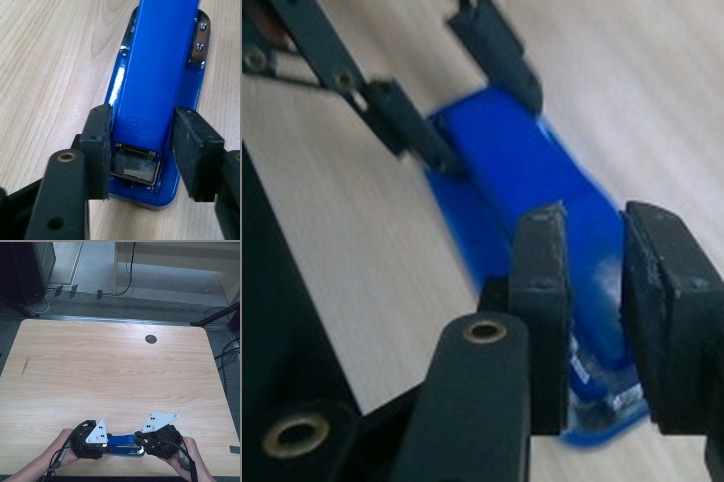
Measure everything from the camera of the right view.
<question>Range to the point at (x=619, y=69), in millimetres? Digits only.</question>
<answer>214</answer>
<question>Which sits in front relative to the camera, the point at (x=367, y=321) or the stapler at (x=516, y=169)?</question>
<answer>stapler at (x=516, y=169)</answer>
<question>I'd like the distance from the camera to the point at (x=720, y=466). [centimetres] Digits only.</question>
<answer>6.9</answer>
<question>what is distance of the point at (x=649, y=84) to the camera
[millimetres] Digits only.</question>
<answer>210</answer>
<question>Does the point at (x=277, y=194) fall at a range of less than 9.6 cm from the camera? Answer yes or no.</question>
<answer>no</answer>
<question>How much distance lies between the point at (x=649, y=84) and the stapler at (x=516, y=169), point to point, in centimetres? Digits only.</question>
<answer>8.2</answer>
